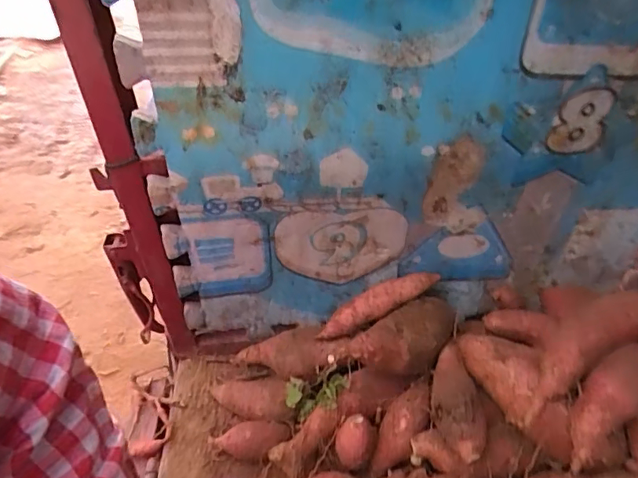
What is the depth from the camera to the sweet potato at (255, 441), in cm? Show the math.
Opposite edges: (210, 441), (290, 428)
Real span across the view ≈ 9.3 cm
Span in the image = √((290 − 210)² + (441 − 428)²) = 81 px
Focal length ≈ 500 px
Depth = focal length × real span / span in the image = 500 × 9.3 / 81 = 57.4 cm
